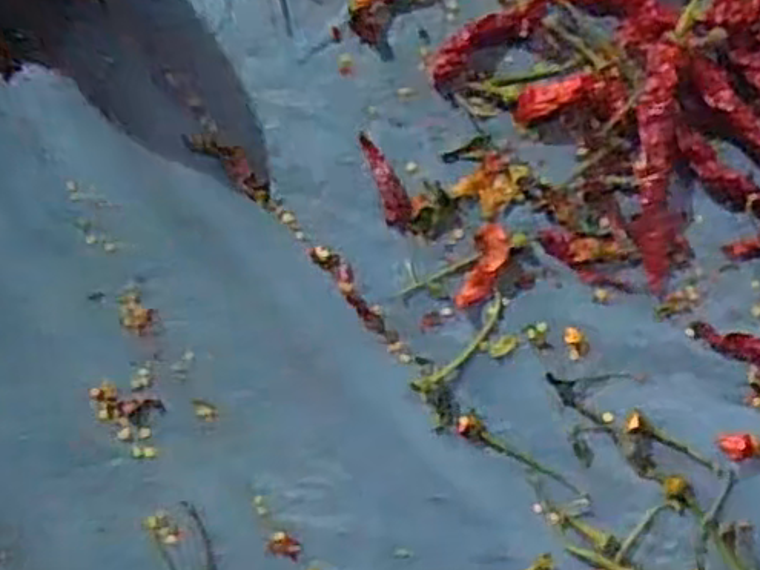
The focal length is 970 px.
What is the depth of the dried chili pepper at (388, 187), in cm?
40.7
